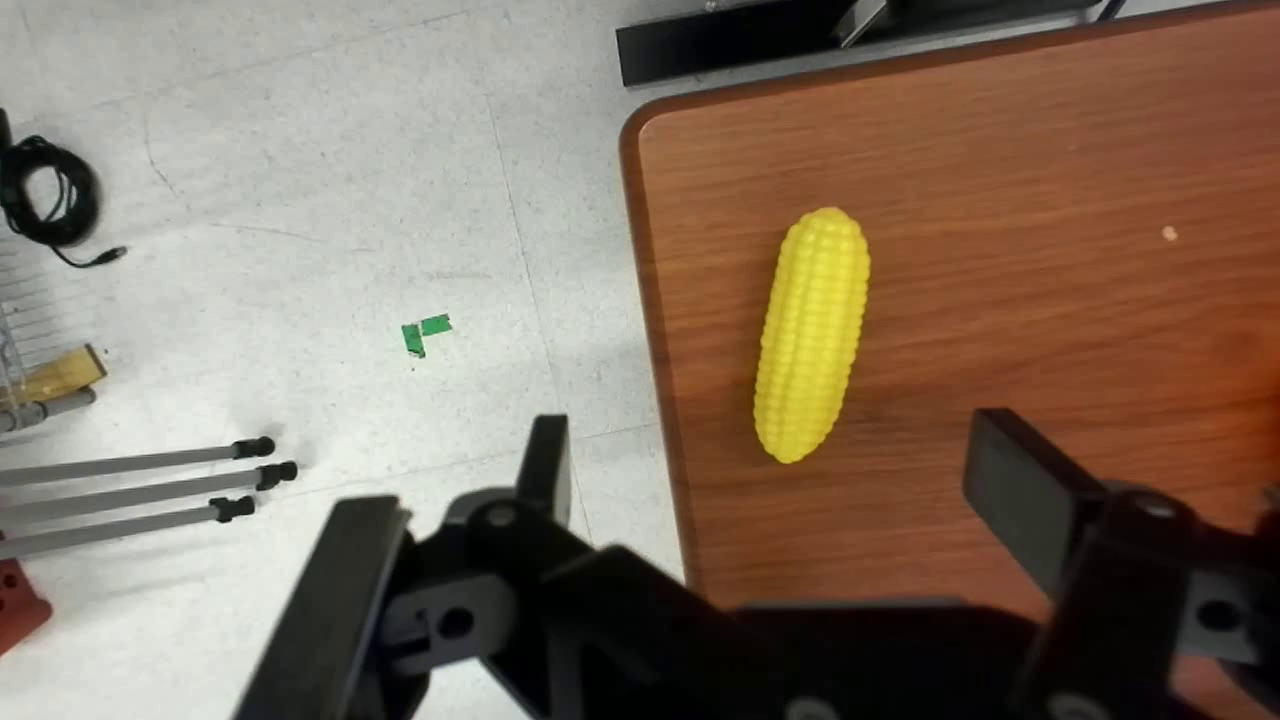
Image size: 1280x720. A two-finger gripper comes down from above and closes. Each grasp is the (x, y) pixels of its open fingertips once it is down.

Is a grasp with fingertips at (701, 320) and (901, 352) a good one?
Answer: Yes

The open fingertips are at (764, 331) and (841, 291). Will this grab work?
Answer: No

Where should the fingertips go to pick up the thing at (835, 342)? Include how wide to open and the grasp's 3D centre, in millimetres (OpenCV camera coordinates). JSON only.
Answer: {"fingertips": [[731, 327], [872, 346]], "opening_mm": 53, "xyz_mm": [59, -9, 272]}

